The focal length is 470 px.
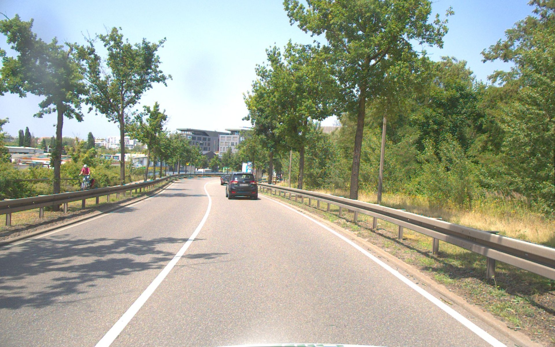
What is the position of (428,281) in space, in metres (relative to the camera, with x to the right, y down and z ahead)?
(2.08, 1.50, 6.60)

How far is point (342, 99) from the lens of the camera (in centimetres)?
1753

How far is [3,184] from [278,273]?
16.2m

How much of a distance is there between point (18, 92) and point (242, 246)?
397 inches

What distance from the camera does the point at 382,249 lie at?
9181 millimetres

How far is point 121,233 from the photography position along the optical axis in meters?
11.7

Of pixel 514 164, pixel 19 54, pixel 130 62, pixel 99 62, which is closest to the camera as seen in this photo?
pixel 19 54

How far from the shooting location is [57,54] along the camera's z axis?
52.4 feet

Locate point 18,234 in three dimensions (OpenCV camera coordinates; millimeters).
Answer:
(-5938, 1384, 10532)

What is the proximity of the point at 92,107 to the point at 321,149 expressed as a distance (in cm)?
2402

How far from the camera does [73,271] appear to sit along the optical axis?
7.20 m

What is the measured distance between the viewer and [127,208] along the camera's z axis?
19.9 meters

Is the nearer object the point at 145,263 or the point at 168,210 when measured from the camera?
the point at 145,263

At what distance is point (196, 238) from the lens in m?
11.1

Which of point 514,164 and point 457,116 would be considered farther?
point 457,116

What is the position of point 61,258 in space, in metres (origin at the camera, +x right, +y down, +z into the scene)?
(-3.97, 1.50, 8.38)

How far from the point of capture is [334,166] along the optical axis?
4616cm

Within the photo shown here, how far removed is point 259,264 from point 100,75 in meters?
22.5

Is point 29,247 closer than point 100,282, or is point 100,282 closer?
point 100,282

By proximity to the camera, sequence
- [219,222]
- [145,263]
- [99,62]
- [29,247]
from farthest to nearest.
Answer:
[99,62] > [219,222] > [29,247] > [145,263]

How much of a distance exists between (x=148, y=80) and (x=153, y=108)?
10950 millimetres

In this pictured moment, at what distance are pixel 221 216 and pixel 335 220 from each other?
4.38 metres

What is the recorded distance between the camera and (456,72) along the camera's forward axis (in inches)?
1663
